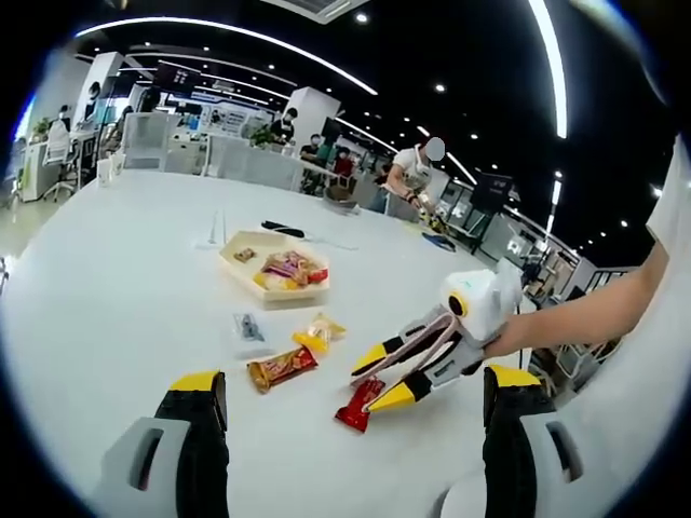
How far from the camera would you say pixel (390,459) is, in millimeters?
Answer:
~194 mm.
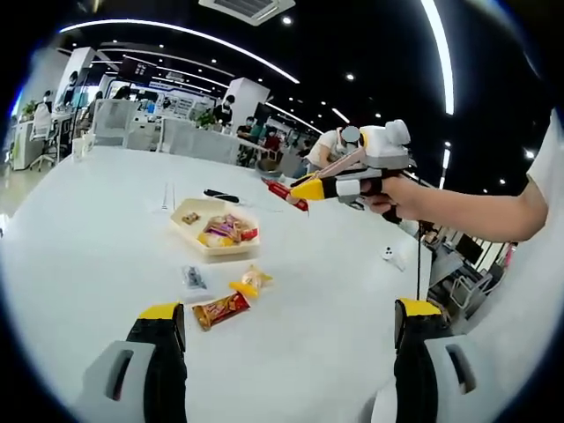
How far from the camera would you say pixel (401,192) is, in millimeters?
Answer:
~240 mm.
